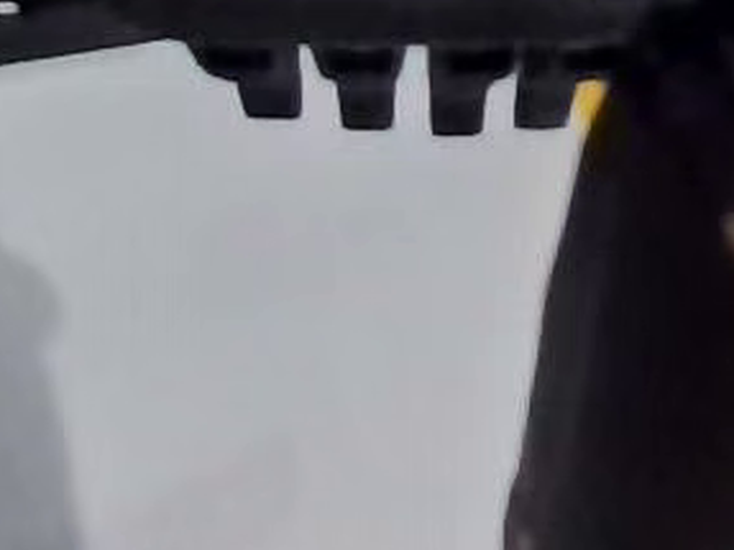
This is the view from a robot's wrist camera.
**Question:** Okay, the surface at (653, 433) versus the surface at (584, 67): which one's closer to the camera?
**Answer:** The surface at (653, 433)

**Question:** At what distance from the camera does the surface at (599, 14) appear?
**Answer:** About 54mm

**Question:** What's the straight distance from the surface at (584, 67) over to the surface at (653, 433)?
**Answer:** About 38mm

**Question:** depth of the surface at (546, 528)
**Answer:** About 61mm

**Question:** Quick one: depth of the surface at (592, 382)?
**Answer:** About 56mm

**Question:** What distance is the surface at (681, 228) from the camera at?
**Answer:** About 49mm

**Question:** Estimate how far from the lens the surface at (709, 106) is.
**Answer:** About 46mm

